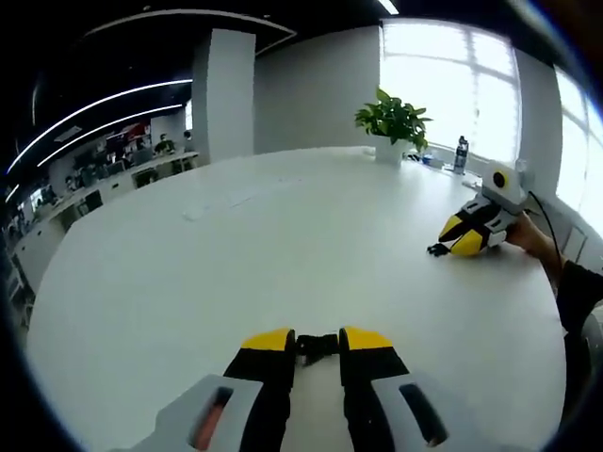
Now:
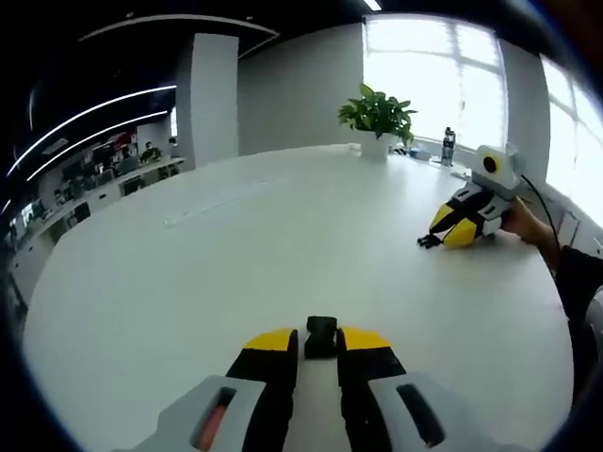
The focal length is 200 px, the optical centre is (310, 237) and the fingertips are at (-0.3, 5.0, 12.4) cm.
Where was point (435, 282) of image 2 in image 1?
[442, 288]
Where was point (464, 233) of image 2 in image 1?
[471, 243]
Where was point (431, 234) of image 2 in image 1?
[439, 243]
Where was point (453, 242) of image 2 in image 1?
[460, 252]
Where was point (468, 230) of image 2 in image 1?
[474, 241]
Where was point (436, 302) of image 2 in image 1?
[441, 306]
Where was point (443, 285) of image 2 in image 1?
[449, 293]
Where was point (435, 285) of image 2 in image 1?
[441, 292]
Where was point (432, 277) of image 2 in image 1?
[439, 284]
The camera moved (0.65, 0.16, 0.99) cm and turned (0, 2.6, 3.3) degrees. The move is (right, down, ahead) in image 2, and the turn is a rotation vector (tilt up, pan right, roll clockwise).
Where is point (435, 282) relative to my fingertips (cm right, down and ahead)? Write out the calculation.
Same point in image 1: (442, 288)
Lens distortion: too large to triangulate
Depth: about 16.0 cm
Right of the camera: about 11.9 cm
Down from the camera: about 4.3 cm
From the fingertips = (right, down, depth) - fingertips = (11.9, 4.3, 16.0) - (-0.3, 5.0, 12.4) = (12.2, -0.7, 3.6) cm
Is that point where the fingertips would close? no
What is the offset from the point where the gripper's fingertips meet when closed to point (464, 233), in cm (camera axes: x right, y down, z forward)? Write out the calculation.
Same point in image 1: (471, 243)
Lens distortion: too large to triangulate
Depth: about 17.3 cm
Right of the camera: about 17.1 cm
Down from the camera: about -0.4 cm
From the fingertips = (right, down, depth) - fingertips = (17.1, -0.4, 17.3) - (-0.3, 5.0, 12.4) = (17.4, -5.4, 4.9) cm
Is that point where the fingertips would close? no
